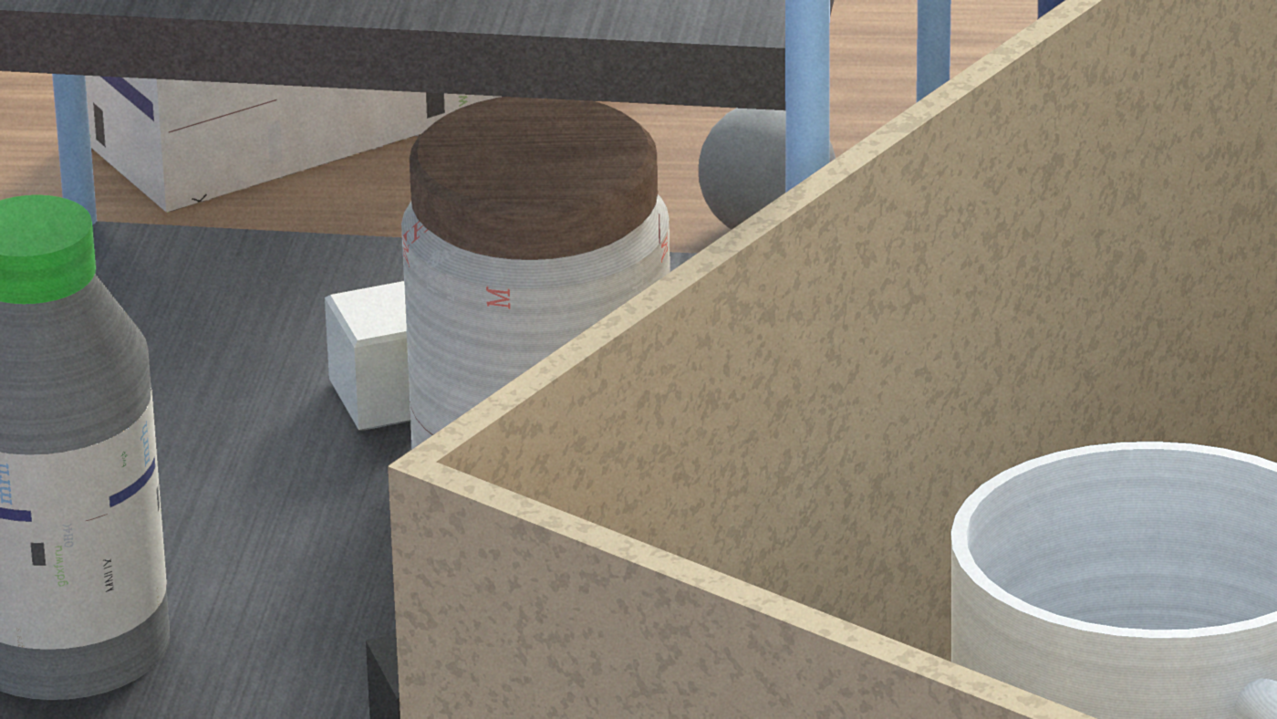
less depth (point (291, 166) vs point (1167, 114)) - point (1167, 114)
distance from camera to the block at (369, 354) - 1.37 m
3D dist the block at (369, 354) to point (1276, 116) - 0.27 m
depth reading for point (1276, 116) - 1.22 m
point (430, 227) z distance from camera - 1.22 m
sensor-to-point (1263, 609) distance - 1.07 m
